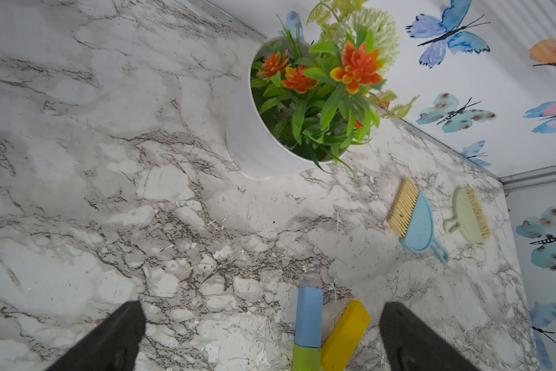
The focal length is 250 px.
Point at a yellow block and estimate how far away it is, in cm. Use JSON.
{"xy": [341, 344], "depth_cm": 31.0}
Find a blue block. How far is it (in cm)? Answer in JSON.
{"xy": [309, 312], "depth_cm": 30.1}
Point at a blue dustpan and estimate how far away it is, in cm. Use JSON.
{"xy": [419, 240], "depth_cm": 44.7}
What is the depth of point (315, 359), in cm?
29.0
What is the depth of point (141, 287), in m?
0.242
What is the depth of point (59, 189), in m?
0.232
